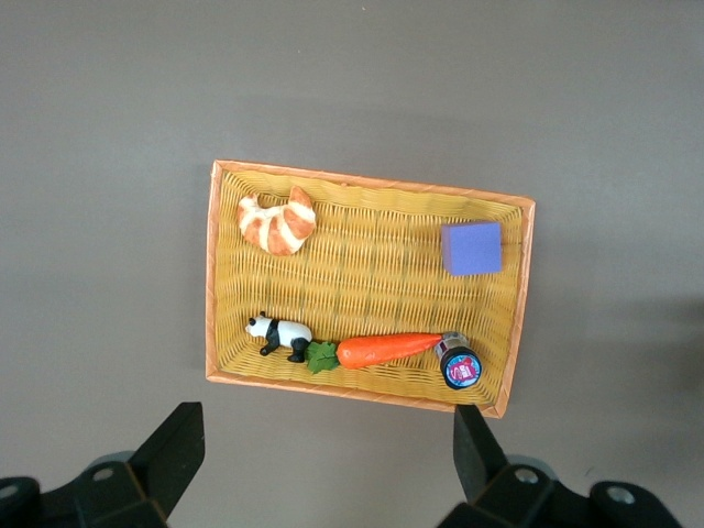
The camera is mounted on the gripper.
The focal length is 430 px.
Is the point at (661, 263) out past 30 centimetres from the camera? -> yes
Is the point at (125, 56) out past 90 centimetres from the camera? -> no
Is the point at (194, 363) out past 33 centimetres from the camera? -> yes
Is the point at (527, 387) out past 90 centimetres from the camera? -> no
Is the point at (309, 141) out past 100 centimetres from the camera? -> no
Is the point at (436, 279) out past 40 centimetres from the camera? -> yes
